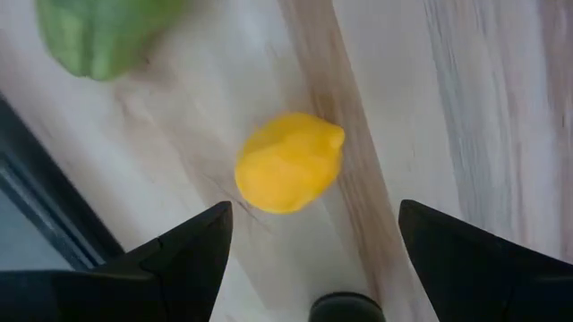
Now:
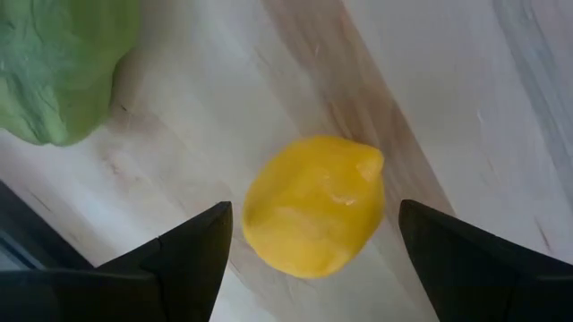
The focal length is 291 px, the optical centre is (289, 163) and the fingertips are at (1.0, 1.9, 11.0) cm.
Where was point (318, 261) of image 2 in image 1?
[287, 201]
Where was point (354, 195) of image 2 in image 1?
[323, 157]
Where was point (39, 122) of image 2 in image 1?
[88, 58]
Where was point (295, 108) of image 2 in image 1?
[288, 90]
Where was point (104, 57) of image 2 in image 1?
[157, 19]
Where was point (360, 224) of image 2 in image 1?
[321, 178]
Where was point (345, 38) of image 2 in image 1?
[333, 46]
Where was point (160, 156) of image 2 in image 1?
[169, 106]
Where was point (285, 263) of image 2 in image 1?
[261, 200]
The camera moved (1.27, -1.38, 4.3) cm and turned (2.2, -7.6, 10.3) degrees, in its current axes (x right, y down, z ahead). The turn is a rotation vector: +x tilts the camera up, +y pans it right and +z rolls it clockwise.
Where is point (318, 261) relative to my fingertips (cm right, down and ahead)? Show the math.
In image 1: (287, 201)
Lens distortion: small
Without the rotation = (287, 201) rotated by (-2.2, 7.6, -10.3) degrees = (334, 209)
Parallax in y = 209 - 261 = -52 px
Pixels from centre = 209 - 163 = 46 px
Depth = (focal length × move down - pixels from centre × move ahead) / parallax = (291 × (-1.38) - 46 × 4.3) / (-52) = (-401.58 - 197.8) / (-52) = -599.38 / (-52) = 11.5 cm
Right of the camera = (x - centre x) × depth / focal length = (318 - 289) × 11.5 / 291 = 1.1 cm
Down from the camera = (y - centre y) × depth / focal length = (261 - 163) × 11.5 / 291 = 3.9 cm
From the fingertips = (right, down, depth) - fingertips = (1.1, 3.9, 11.5) - (1.0, 1.9, 11.0) = (0.1, 2.0, 0.5) cm
Is that point where the fingertips would close? no
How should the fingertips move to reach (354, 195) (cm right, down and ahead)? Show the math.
In image 1: (323, 157)
Lens distortion: small
Without the rotation = (323, 157) rotated by (-2.2, 7.6, -10.3) degrees = (362, 158)
Parallax in y = 158 - 195 = -37 px
Pixels from centre = 158 - 163 = -5 px
Depth = (focal length × move down - pixels from centre × move ahead) / parallax = (291 × (-1.38) - (-5) × 4.3) / (-37) = (-401.58 - (-21.5)) / (-37) = -380.08 / (-37) = 10.3 cm
Right of the camera = (x - centre x) × depth / focal length = (354 - 289) × 10.3 / 291 = 2.3 cm
Down from the camera = (y - centre y) × depth / focal length = (195 - 163) × 10.3 / 291 = 1.1 cm
From the fingertips = (right, down, depth) - fingertips = (2.3, 1.1, 10.3) - (1.0, 1.9, 11.0) = (1.3, -0.8, -0.7) cm
Is that point where the fingertips would close? yes
